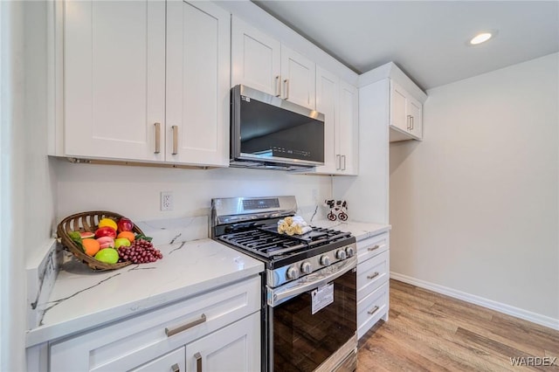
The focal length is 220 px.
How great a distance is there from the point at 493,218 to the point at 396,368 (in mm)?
1847

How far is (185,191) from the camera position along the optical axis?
4.89 feet

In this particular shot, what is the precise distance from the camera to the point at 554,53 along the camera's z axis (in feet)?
6.58

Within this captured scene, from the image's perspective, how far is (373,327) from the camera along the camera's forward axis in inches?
79.7

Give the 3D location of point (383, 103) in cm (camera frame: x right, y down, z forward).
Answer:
(100, -79, 215)

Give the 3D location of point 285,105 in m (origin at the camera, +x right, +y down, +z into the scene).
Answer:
(0.04, -0.56, 1.54)

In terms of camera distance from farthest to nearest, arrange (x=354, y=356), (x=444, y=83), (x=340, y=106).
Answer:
1. (x=444, y=83)
2. (x=340, y=106)
3. (x=354, y=356)

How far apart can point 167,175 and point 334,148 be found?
142 cm

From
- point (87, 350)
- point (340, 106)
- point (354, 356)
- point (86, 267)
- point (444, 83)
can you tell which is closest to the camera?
point (87, 350)

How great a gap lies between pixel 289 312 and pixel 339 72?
201 cm

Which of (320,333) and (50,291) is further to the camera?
(320,333)

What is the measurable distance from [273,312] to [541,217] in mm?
2676

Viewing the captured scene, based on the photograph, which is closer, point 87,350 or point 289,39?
point 87,350

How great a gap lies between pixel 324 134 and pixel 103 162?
5.09ft

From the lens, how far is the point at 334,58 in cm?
213

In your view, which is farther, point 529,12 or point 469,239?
point 469,239

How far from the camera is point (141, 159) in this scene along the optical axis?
1.07 metres

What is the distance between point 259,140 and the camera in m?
1.41

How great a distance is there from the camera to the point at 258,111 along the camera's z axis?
140 centimetres

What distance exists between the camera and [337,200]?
2.52m

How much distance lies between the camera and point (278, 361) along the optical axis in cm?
108

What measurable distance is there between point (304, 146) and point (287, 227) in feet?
2.01

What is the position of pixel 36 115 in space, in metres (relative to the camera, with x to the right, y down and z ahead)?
(-0.85, -0.25, 0.78)
